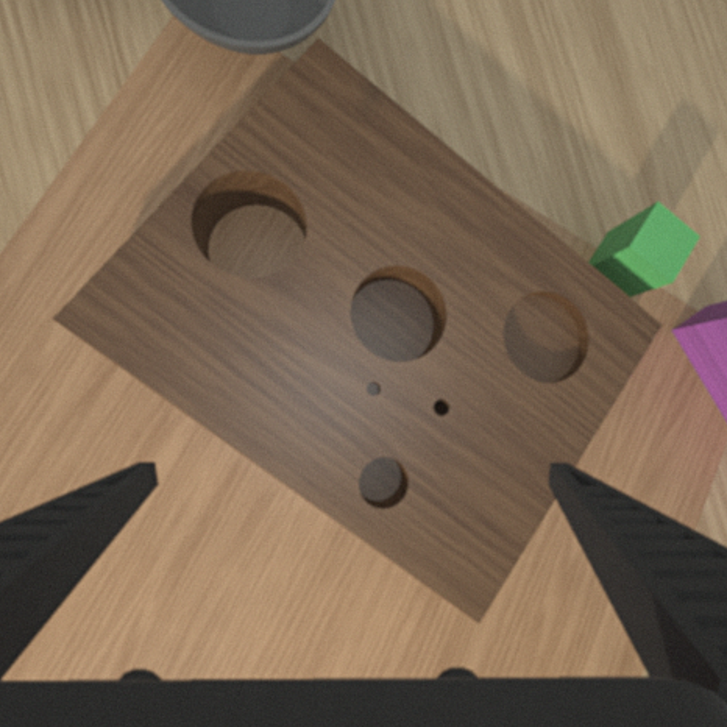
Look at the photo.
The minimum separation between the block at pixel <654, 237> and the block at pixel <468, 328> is 17 millimeters.
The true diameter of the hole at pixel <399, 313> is 43 millimeters.
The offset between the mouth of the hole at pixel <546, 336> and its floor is 9 millimeters.
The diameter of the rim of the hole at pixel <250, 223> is 47 millimeters.
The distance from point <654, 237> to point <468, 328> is 106 millimeters.
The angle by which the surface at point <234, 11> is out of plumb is 90 degrees.
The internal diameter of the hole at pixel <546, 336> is 44 millimeters.
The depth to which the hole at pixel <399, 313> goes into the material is 24 millimeters.
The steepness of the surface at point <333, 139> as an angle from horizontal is 0 degrees.
